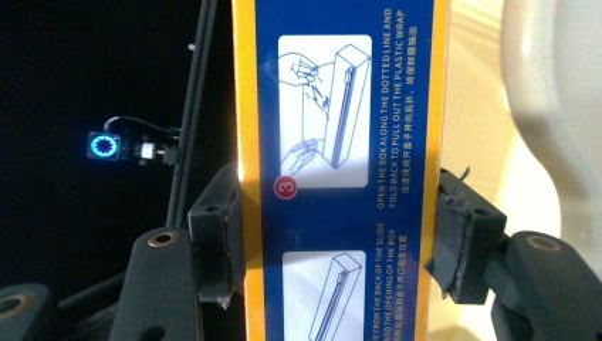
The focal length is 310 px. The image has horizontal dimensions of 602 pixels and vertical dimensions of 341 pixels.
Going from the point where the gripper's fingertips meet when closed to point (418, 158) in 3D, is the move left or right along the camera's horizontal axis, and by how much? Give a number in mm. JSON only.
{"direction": "right", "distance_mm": 22}

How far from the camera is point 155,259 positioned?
0.209 feet

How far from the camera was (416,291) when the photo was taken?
87 millimetres

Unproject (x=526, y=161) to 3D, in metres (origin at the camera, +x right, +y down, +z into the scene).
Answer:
(0.207, -0.008, 0.282)

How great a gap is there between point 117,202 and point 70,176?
4.82 inches

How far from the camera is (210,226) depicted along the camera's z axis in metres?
0.07

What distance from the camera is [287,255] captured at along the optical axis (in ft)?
0.28

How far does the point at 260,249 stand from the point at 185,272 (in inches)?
1.09

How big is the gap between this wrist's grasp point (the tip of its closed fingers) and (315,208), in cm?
3.0

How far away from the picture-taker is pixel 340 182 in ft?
0.27

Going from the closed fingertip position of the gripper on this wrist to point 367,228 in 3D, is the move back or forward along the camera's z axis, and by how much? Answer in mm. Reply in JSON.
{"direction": "back", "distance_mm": 28}

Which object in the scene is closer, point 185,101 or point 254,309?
point 254,309

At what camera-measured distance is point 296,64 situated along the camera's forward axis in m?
0.08

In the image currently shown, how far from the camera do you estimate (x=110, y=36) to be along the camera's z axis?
757 millimetres

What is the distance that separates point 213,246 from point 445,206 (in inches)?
2.32

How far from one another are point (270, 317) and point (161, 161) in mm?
824

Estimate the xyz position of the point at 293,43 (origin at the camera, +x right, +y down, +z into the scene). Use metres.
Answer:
(-0.002, -0.031, 0.075)

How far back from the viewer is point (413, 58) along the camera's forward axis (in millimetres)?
76

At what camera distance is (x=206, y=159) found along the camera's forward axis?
0.85 m

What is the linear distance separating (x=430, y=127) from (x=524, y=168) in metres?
0.27

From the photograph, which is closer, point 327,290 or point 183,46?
point 327,290

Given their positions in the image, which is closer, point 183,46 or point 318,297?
point 318,297

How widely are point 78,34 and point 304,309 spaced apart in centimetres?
91.6

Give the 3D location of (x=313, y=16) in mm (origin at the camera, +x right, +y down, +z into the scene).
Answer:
(3, -37, 74)

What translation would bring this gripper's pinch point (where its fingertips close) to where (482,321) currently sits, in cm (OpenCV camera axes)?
(16.8, 14.1, 18.5)
